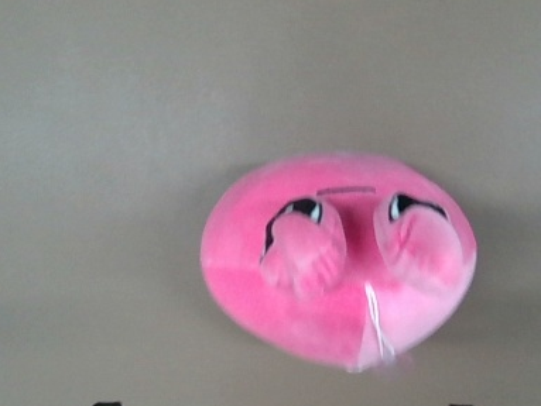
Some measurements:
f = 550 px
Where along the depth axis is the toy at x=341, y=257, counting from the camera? It's 275 millimetres away.
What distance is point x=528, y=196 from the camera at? Roughly 437 millimetres from the viewpoint.
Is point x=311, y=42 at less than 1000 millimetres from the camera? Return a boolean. true
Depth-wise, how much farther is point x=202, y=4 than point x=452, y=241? Looks like 181 millimetres.
